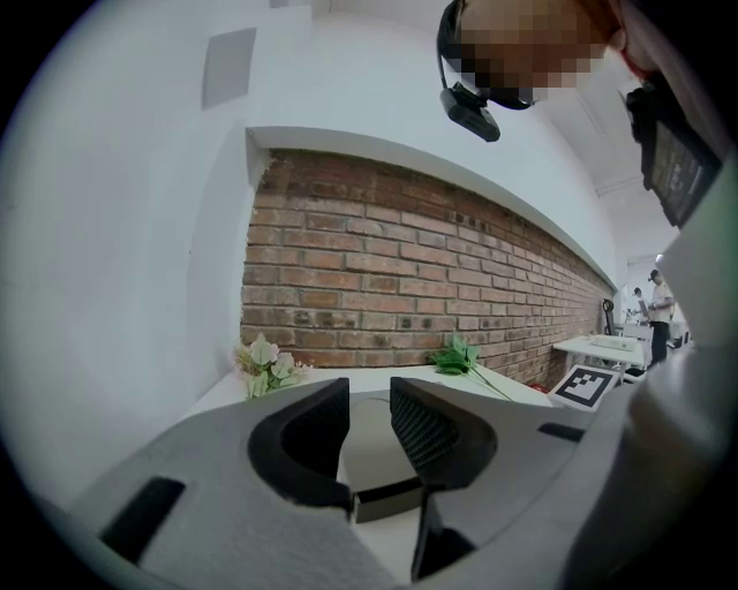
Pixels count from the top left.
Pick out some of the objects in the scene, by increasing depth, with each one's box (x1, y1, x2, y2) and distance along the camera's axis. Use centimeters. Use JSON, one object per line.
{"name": "white table", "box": [181, 365, 552, 419], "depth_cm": 29.2}
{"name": "white flower bouquet", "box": [235, 333, 312, 399], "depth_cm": 32.7}
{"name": "green leafy stem", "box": [429, 334, 513, 401], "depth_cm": 48.3}

